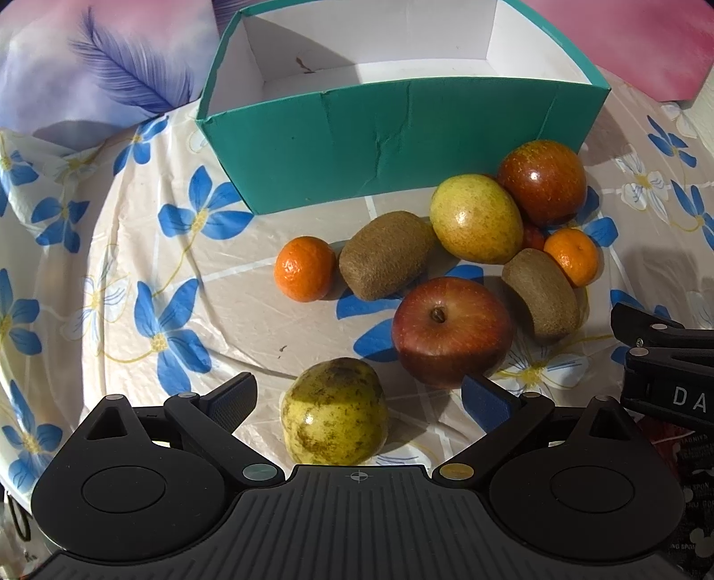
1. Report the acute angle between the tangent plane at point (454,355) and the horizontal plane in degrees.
29
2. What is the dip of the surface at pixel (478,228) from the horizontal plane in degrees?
41
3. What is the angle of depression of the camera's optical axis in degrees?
69
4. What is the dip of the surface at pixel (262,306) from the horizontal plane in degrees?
0
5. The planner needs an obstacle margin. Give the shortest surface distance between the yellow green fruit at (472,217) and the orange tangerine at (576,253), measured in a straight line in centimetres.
3
